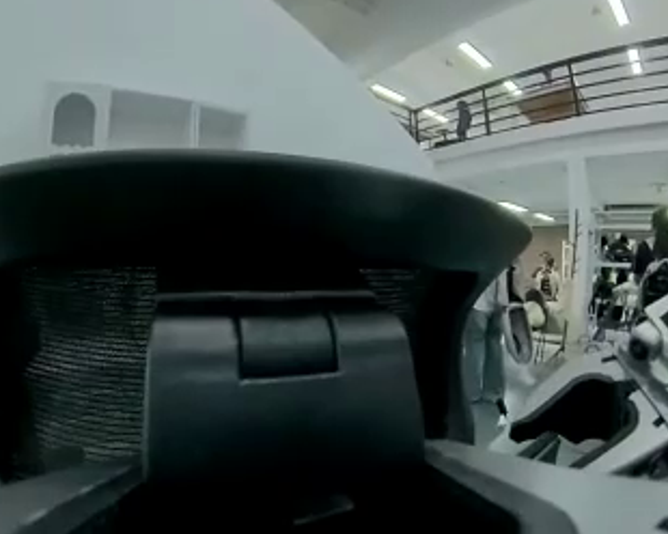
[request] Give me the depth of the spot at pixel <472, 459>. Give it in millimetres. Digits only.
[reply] 91
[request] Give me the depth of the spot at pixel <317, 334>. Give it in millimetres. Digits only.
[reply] 91
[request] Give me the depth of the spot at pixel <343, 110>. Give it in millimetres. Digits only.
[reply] 2223
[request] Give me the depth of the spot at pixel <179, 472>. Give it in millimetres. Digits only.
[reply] 67
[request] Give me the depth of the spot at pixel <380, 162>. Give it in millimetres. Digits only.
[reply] 2501
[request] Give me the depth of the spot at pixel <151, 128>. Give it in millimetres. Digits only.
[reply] 1408
